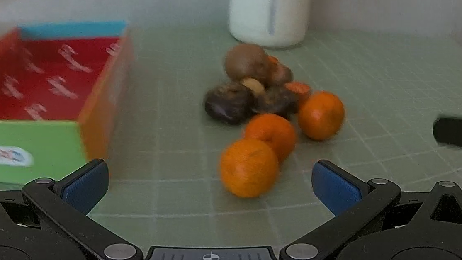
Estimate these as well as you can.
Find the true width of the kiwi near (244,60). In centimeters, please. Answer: 5.1 centimeters.
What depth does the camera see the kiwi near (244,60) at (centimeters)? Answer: 32.1 centimeters.
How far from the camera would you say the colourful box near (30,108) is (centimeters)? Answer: 28.1 centimeters.
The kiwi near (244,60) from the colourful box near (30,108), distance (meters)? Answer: 0.230 meters.
